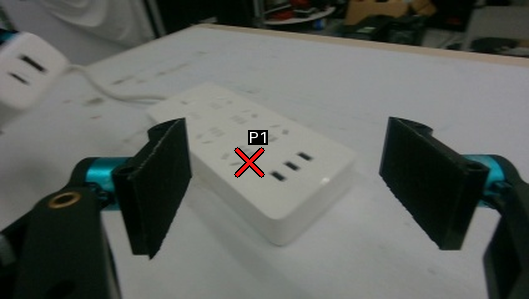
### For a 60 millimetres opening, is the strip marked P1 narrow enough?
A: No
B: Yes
A

